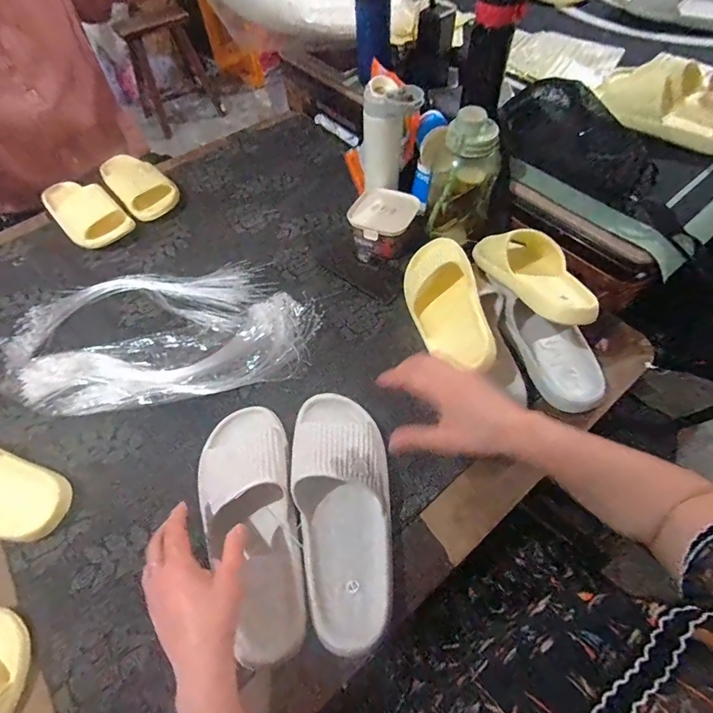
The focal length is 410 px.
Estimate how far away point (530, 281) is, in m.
0.540
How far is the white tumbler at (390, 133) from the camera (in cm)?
68.2
